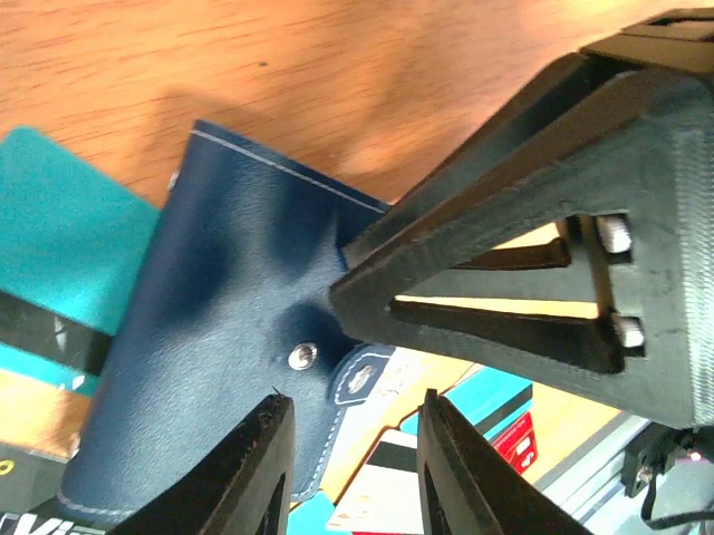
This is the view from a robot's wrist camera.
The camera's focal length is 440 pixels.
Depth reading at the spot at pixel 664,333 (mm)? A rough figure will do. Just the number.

76

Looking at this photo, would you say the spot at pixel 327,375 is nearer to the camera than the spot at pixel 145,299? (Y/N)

N

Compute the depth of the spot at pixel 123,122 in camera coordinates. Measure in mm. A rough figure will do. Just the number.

102

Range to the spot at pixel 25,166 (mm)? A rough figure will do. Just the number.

96

